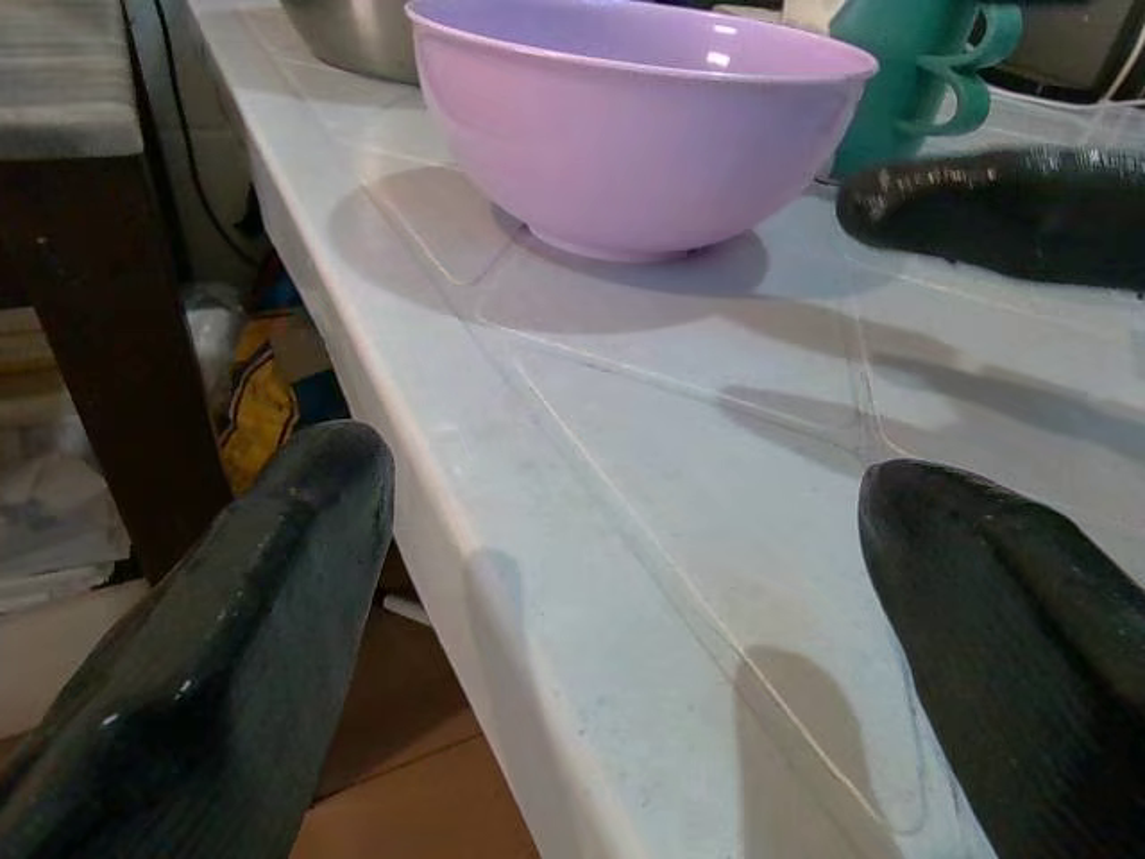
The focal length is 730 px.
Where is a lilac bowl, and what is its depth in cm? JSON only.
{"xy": [627, 117], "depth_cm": 17.9}
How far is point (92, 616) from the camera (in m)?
0.732
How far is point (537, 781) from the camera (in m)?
0.118
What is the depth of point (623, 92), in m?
0.174
